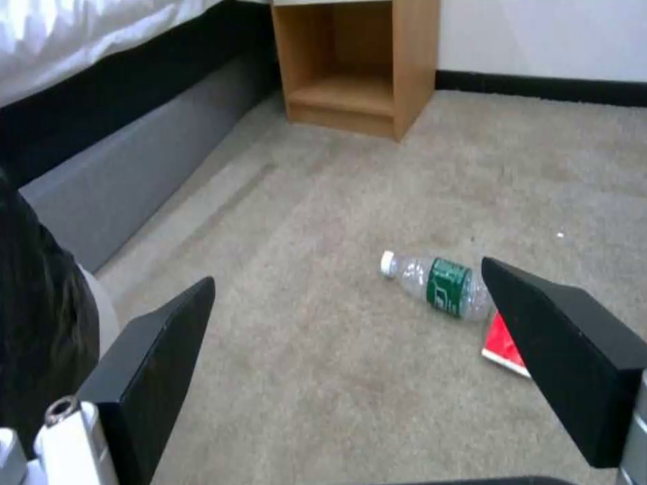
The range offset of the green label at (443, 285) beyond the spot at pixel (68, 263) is 23 centimeters.
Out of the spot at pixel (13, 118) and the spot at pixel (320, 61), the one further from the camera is the spot at pixel (320, 61).
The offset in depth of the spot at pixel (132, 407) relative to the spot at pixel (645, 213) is -55 centimeters.
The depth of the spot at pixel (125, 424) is 7 centimeters.
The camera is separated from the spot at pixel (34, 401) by 24 centimeters.
